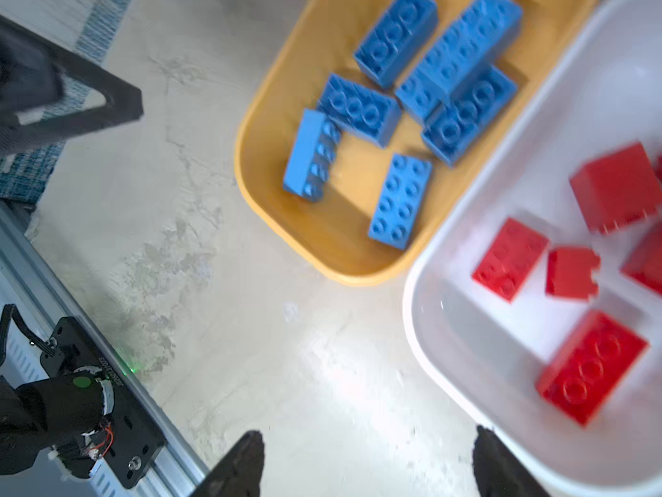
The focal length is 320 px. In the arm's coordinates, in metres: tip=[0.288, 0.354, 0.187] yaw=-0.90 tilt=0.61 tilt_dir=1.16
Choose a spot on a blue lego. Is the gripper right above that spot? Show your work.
Blue lego: pixel (409, 172)
Spot straight below the gripper: (419, 370)
Offset right in the image ≈ -0.013 m
Offset up in the image ≈ 0.129 m
Image right, in the arm's axes = (cos(yaw), sin(yaw)) = (cos(-0.90), sin(-0.90)) = (0.622, -0.783)
Image up, in the arm's axes = (-sin(yaw), cos(yaw)) = (0.783, 0.622)
Move = offset right × image right + offset up × image up = -0.013 × (0.622, -0.783) + 0.129 × (0.783, 0.622) = (0.093, 0.090) m
New position = tip + move = (0.288, 0.354) + (0.093, 0.090) = (0.381, 0.444) m
Distance to move = √(0.093² + 0.090²) = 0.129 m
Lined up (within 0.02 m)? 0.129 ≥ 0.02, so no
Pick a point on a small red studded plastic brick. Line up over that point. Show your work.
Small red studded plastic brick: pixel (517, 247)
Spot straight below the gripper: (419, 370)
Offset right in the image ≈ 0.061 m
Offset up in the image ≈ 0.073 m
Image right, in the arm's axes = (cos(yaw), sin(yaw)) = (cos(-0.90), sin(-0.90)) = (0.622, -0.783)
Image up, in the arm's axes = (-sin(yaw), cos(yaw)) = (0.783, 0.622)
Move = offset right × image right + offset up × image up = 0.061 × (0.622, -0.783) + 0.073 × (0.783, 0.622) = (0.095, -0.002) m
New position = tip + move = (0.288, 0.354) + (0.095, -0.002) = (0.383, 0.352) m
Distance to move = √(0.095² + (-0.002)²) = 0.095 m
Lined up before moving (within 0.02 m)? 0.095 ≥ 0.02, so no
